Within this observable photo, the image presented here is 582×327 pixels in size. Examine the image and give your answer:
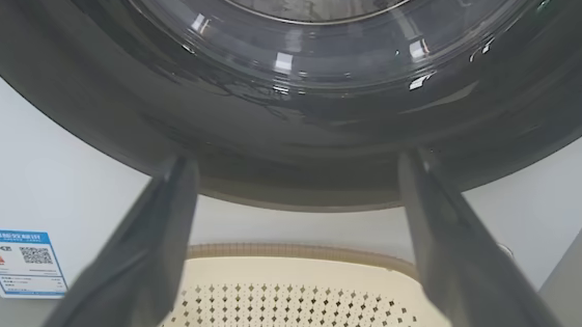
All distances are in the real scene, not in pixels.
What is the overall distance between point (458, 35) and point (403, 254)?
0.250m

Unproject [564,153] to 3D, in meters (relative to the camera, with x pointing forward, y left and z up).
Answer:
(0.423, -0.234, 0.008)

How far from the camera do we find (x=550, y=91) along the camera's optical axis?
1.045ft

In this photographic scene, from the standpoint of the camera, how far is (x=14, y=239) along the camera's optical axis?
1.564 feet

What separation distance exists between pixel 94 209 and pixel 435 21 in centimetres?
31.9

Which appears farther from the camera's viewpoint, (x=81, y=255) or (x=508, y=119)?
(x=81, y=255)

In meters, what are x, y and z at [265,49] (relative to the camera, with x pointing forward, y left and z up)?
(0.347, 0.018, 0.079)

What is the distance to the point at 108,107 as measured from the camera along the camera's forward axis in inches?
13.01

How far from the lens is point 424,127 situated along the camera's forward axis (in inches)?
13.67

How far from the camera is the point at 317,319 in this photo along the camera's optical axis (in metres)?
0.527

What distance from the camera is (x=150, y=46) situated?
322mm

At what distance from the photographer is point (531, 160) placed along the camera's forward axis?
1.164 ft

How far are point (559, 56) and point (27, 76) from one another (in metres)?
0.334

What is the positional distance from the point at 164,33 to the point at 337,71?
12.1 cm

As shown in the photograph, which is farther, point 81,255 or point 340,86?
point 81,255

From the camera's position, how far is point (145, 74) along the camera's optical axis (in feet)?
1.062

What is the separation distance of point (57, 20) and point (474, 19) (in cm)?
26.5

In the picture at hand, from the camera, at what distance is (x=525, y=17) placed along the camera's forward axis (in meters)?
0.306

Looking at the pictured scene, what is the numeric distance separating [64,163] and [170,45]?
0.148 meters

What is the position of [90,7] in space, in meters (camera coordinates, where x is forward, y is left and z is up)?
(0.297, 0.120, 0.093)
